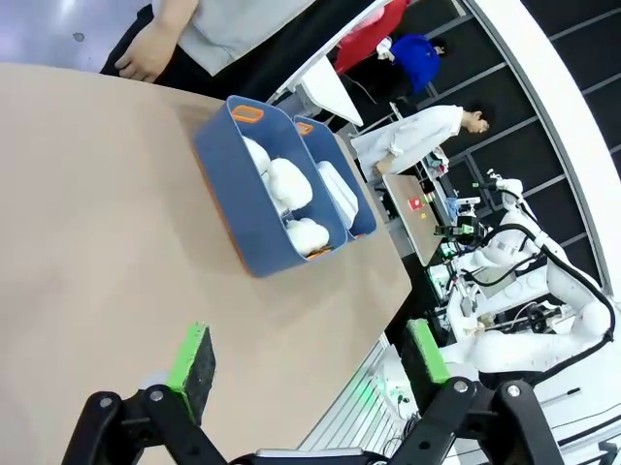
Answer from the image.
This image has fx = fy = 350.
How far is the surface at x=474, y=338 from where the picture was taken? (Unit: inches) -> 36 in
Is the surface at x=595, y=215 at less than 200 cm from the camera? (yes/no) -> no
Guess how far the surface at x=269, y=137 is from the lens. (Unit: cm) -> 66 cm
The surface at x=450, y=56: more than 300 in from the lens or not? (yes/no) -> no
